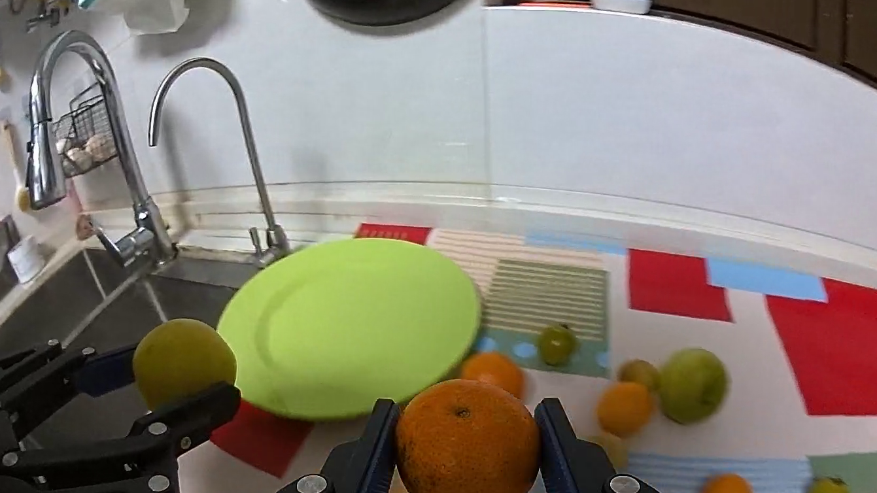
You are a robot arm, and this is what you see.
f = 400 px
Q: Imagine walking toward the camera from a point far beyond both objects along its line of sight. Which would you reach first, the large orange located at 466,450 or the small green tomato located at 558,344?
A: the small green tomato
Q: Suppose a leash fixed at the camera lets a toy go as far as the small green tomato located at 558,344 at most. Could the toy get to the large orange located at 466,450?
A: yes
